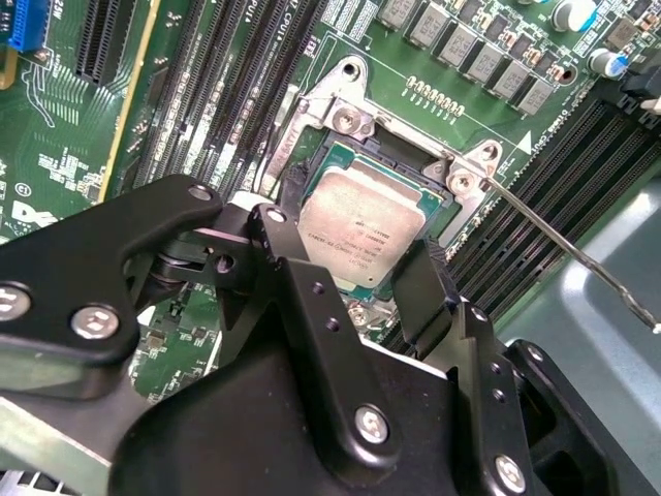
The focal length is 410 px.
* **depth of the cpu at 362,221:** 15 cm.
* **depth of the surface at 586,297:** 16 cm.
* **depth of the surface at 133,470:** 5 cm.
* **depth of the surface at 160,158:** 14 cm.
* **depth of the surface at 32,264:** 7 cm.
